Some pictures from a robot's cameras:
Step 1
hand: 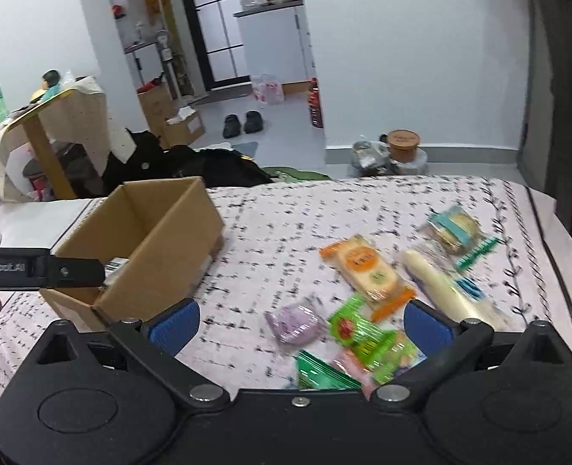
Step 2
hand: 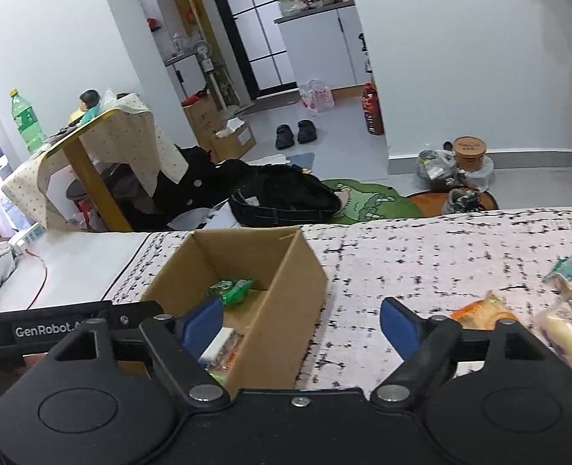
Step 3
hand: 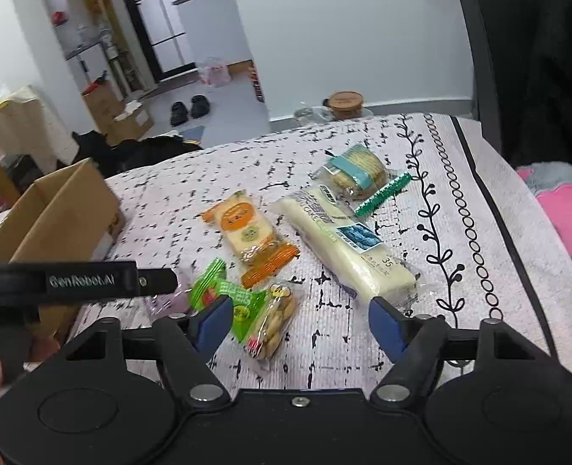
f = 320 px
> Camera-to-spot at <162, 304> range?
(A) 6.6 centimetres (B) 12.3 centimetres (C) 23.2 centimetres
C
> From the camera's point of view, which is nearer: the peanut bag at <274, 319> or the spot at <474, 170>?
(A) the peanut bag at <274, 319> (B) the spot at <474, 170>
A
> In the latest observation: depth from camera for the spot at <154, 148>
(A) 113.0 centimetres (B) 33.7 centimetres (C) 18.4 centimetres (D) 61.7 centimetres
A
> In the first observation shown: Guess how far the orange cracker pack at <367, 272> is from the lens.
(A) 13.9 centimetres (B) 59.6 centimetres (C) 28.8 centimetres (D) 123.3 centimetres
C
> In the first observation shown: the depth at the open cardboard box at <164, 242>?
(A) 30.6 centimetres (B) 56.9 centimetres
A
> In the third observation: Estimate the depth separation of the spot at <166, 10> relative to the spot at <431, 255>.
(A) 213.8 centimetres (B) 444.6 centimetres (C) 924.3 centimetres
A
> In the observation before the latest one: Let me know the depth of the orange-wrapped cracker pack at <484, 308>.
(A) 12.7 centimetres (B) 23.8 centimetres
B
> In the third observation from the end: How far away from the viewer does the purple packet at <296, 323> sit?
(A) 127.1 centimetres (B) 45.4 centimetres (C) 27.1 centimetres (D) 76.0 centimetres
C
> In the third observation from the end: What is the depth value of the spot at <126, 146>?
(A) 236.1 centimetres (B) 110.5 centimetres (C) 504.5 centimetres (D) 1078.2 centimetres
B
